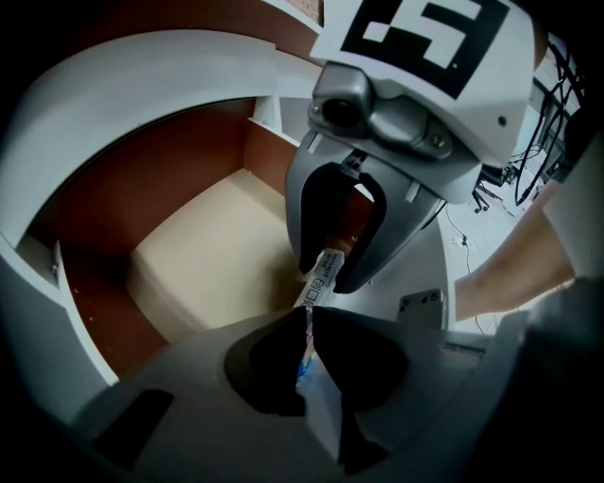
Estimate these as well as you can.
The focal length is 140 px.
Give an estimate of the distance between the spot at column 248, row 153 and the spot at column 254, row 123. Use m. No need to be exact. 0.06 metres
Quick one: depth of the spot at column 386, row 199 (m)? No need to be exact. 0.09 metres
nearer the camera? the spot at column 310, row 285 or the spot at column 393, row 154 the spot at column 393, row 154
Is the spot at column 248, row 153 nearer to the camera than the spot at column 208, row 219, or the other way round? the spot at column 208, row 219
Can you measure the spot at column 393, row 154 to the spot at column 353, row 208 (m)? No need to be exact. 0.13 metres
